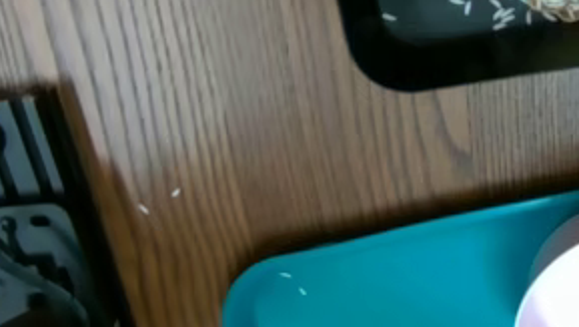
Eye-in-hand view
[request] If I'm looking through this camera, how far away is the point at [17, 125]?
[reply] 34.0 cm
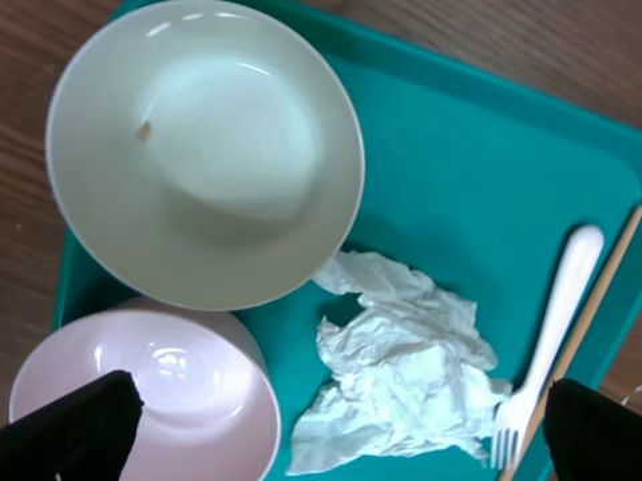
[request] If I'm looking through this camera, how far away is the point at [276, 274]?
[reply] 19.7 cm
